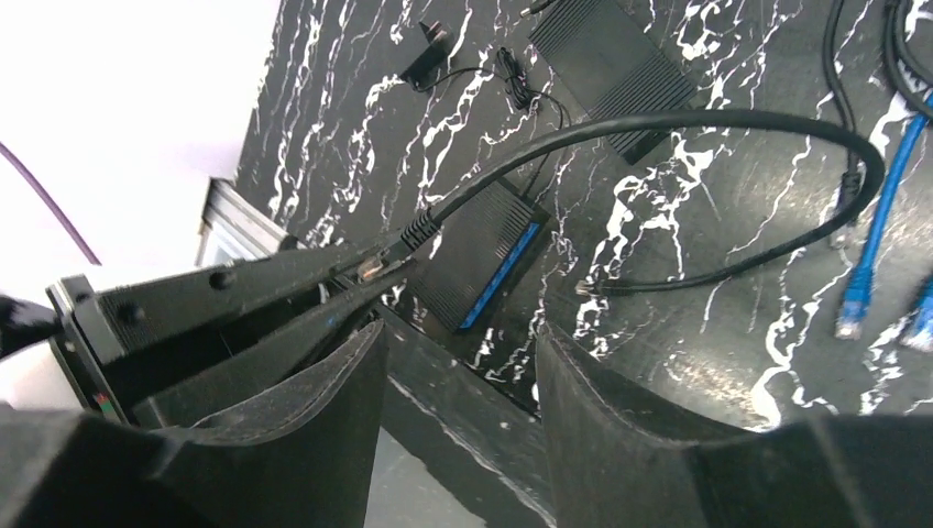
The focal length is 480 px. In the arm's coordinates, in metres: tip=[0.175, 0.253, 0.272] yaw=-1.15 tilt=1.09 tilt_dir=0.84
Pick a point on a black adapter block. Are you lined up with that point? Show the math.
Black adapter block: pixel (494, 228)
Going straight down, the gripper lands at: (666, 309)
Gap right in the image ≈ -0.133 m
Gap up in the image ≈ 0.070 m
Image right, in the arm's axes = (cos(yaw), sin(yaw)) = (cos(-1.15), sin(-1.15)) = (0.408, -0.913)
Image up, in the arm's axes = (-sin(yaw), cos(yaw)) = (0.913, 0.408)
Move = gap right * image right + gap up * image up = -0.133 * (0.408, -0.913) + 0.070 * (0.913, 0.408) = (0.010, 0.150) m
New position = tip + move = (0.175, 0.253) + (0.010, 0.150) = (0.185, 0.403) m
Distance to move = sqrt(0.010^2 + 0.150^2) = 0.150 m
Lined up (within 0.02 m)? 0.150 >= 0.02, so no
